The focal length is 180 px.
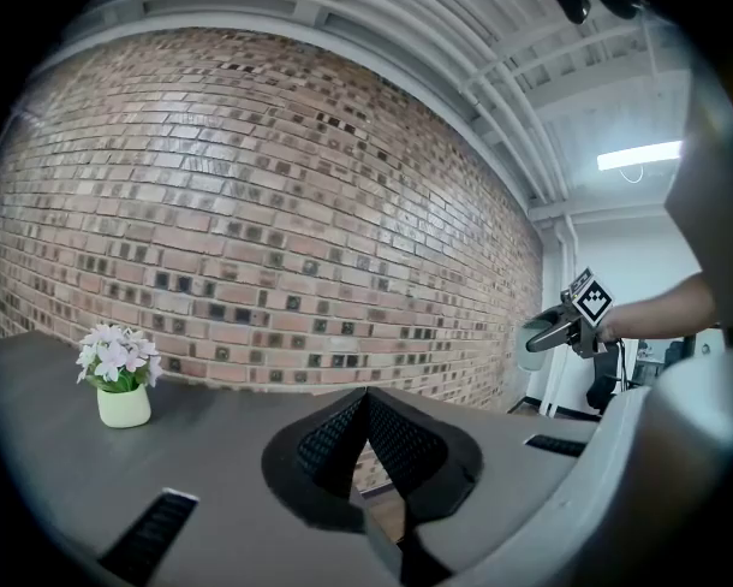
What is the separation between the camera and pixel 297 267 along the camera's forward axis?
533mm

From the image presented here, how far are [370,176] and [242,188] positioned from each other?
0.461 metres

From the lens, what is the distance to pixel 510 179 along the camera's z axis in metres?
1.360

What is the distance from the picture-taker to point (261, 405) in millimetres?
417

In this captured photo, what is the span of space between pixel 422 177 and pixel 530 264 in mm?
1827

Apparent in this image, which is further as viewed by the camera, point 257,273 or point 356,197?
point 356,197

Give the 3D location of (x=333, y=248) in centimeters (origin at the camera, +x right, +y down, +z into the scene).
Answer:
(-10.9, -14.9, 58.5)

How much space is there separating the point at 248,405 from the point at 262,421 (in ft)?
0.257

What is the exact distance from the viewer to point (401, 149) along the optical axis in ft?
2.331

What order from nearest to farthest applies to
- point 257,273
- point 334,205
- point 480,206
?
point 257,273 → point 334,205 → point 480,206

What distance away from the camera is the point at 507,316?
1278 millimetres

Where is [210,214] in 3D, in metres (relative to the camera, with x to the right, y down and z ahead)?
(-0.446, -0.225, 0.404)

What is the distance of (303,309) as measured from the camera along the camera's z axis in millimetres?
546

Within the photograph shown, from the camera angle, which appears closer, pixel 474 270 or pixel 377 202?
pixel 377 202

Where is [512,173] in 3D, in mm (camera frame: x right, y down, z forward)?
(1581, -1309, 1428)

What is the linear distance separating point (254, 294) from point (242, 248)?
13.6 centimetres

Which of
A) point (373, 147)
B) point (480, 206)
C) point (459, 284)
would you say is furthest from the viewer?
point (480, 206)

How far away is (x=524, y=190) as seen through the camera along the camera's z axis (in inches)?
63.11

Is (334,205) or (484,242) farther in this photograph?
(484,242)

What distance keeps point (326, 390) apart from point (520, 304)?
188.3 cm

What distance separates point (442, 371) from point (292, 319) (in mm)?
790

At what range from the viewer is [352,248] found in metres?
0.617

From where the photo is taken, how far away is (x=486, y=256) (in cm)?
105.9
